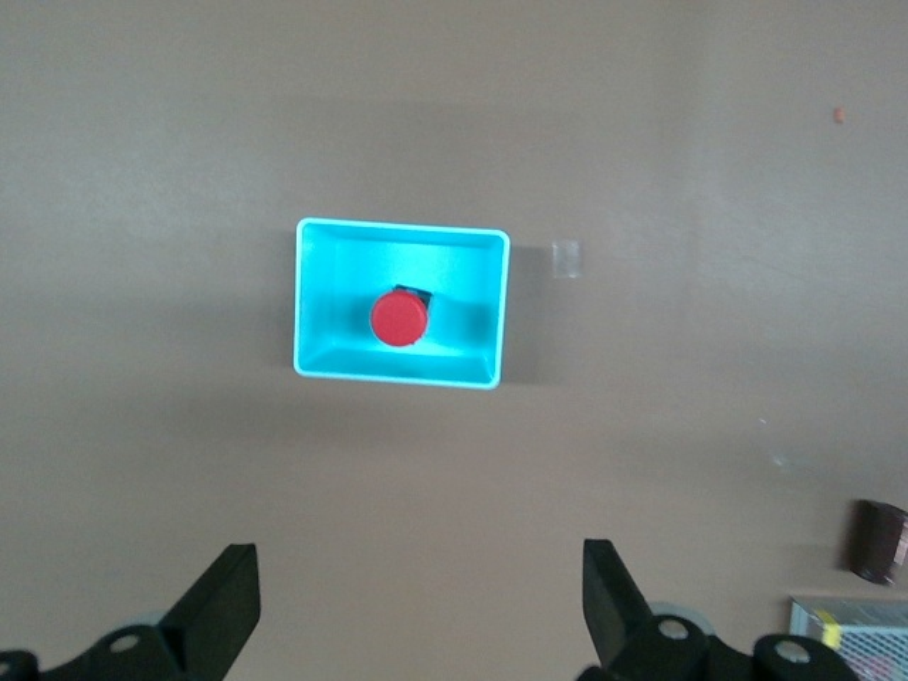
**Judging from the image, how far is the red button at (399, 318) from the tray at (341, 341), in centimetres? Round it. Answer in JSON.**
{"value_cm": 10}

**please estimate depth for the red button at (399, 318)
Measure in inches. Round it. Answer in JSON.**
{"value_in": 14}

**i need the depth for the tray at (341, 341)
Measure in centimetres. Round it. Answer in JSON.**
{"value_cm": 45}

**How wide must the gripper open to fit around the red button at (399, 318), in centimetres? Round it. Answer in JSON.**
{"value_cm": 4}

